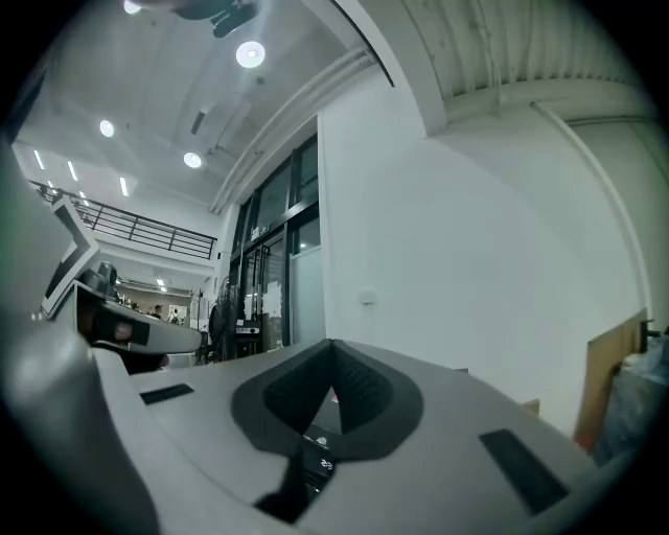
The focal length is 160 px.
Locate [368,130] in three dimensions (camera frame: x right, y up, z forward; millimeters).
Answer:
(357, 1407, 1339)

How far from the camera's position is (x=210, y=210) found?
4.740 m

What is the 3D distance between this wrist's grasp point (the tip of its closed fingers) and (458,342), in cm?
93.3

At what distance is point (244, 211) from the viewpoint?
4.387 m

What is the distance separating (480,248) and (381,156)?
1.068 meters

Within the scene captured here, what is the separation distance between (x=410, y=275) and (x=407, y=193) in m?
0.571

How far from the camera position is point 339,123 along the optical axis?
169.4 cm

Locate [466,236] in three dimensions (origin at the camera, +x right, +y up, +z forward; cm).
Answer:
(74.1, 15.4, 72.4)

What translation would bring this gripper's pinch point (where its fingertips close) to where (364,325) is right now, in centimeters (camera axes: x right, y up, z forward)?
(21.0, -36.6, 91.4)

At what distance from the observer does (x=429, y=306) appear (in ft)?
2.611

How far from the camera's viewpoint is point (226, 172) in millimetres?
3924

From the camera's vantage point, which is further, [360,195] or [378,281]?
[360,195]

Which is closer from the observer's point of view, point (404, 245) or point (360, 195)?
point (404, 245)

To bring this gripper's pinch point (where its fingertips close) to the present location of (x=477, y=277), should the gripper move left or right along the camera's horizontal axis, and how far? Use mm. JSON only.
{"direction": "right", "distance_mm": 758}

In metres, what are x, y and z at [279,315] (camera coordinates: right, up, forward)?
(-0.784, -0.731, 2.127)

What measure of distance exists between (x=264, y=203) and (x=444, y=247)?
3831mm

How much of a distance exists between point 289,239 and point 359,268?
1.507 m

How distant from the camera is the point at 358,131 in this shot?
1436 mm

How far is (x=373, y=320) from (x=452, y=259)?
605 mm

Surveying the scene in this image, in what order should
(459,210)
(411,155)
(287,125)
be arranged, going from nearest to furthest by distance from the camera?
(459,210) → (411,155) → (287,125)

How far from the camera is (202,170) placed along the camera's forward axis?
3571mm

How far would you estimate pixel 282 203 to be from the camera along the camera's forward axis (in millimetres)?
2887

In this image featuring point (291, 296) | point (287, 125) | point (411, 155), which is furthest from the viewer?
point (287, 125)

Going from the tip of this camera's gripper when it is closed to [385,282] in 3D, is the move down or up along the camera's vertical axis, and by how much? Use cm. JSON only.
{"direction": "down", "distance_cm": 6.8}

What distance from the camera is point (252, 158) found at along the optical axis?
3.331 meters

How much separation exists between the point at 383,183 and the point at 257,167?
378.3cm

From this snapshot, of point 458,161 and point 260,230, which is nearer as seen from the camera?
point 458,161
